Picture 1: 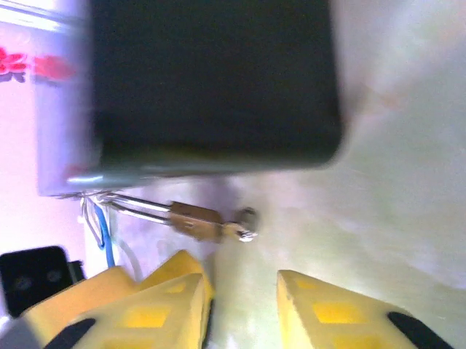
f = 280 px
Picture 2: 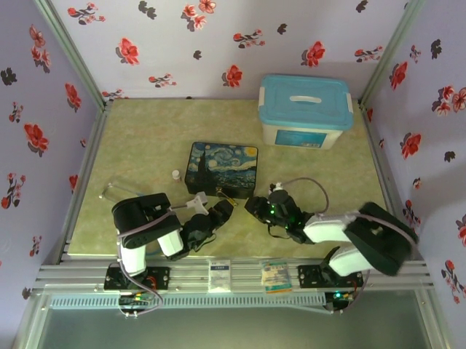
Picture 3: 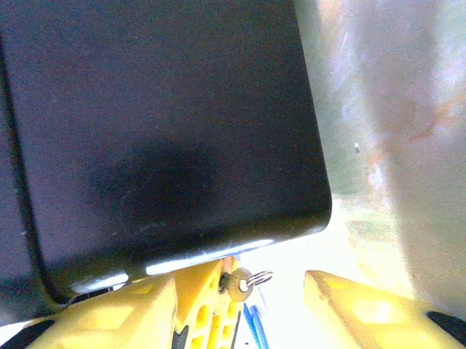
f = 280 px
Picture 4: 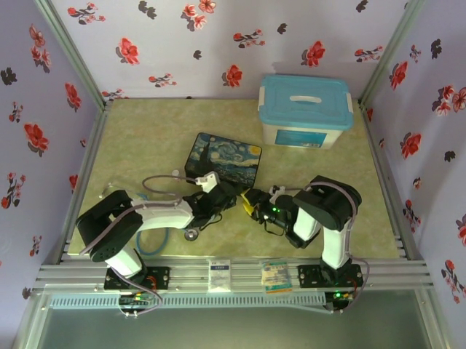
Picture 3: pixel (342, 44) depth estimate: 0.074 m
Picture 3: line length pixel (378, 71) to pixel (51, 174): 0.077 m
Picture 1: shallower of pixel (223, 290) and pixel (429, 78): pixel (429, 78)
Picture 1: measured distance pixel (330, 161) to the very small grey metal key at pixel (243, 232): 0.066 m
